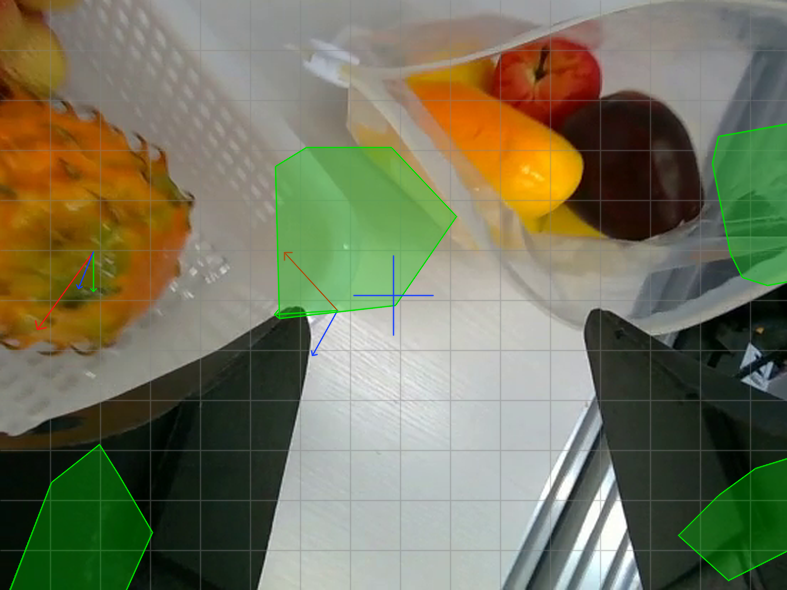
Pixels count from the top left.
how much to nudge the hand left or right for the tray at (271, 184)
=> 9 cm to the left.
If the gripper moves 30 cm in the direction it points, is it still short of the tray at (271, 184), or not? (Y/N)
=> N.
